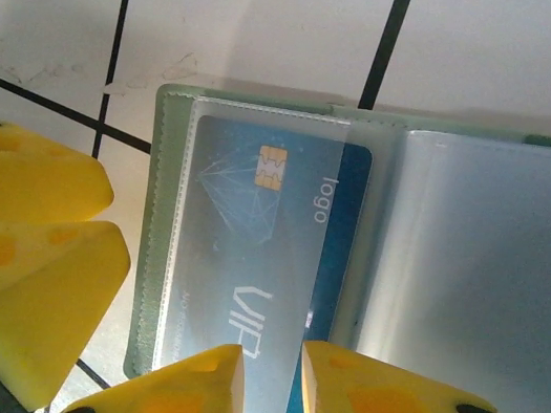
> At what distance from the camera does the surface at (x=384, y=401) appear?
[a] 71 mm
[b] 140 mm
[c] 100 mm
[a] 71 mm
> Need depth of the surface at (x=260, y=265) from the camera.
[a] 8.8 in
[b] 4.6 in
[b] 4.6 in
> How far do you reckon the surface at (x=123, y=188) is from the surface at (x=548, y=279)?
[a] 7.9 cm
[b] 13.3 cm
[b] 13.3 cm
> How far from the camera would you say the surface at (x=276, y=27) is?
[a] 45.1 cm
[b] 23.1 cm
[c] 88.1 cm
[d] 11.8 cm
[d] 11.8 cm
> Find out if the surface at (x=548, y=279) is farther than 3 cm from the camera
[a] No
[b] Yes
[b] Yes
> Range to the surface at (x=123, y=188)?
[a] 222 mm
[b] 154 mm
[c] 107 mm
[b] 154 mm
